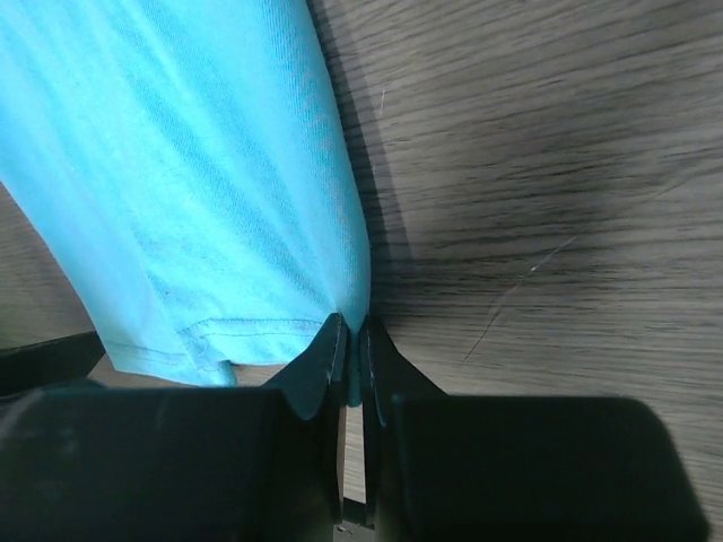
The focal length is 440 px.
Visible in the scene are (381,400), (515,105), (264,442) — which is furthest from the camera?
(515,105)

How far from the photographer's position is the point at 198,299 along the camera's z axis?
0.608ft

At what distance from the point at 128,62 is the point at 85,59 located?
24 millimetres

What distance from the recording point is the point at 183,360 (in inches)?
8.71

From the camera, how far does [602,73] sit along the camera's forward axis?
0.289 feet

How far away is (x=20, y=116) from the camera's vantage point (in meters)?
0.19

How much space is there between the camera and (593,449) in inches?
1.26

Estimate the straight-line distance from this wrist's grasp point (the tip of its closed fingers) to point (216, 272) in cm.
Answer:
6.1

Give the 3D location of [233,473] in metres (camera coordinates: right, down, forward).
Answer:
(-0.011, 0.017, 0.036)

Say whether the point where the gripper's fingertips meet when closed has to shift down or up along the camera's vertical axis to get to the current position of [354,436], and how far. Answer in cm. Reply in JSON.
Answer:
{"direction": "down", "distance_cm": 5.4}

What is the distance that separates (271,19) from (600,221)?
93mm

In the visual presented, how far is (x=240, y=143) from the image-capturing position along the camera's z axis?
0.14m

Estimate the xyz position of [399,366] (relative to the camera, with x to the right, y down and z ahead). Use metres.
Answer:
(0.008, 0.021, 0.096)

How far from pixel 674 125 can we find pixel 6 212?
0.32 m

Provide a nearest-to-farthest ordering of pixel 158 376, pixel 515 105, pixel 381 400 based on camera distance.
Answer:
pixel 381 400
pixel 515 105
pixel 158 376

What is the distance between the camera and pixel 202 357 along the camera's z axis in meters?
0.20

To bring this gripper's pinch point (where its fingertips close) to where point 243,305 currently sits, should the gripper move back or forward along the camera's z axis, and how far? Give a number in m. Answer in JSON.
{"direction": "forward", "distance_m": 0.023}

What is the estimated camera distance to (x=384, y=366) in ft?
0.31

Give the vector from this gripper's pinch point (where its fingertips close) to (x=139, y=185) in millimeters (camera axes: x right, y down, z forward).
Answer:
(-84, -51, 22)

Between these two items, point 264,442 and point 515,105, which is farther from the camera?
point 515,105

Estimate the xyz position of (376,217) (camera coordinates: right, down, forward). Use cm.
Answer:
(0.4, -1.6, 13.2)

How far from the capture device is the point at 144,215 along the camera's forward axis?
179 mm

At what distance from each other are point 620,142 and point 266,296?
120 millimetres

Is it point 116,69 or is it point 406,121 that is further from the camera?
point 116,69

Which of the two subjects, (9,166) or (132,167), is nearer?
(132,167)

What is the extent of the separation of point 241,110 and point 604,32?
9.4 cm

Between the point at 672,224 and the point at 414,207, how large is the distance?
0.06 m
